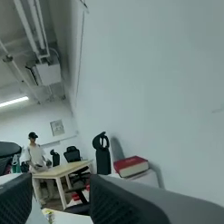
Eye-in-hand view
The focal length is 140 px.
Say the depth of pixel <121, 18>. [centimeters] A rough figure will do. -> ~67 cm
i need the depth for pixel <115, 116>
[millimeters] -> ~1223 mm
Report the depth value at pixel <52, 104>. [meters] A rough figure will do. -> ~4.83 m
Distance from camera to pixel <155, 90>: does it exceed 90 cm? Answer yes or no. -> no
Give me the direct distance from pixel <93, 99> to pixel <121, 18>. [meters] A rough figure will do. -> ~1.14 m
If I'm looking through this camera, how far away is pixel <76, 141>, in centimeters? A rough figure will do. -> ~486 cm
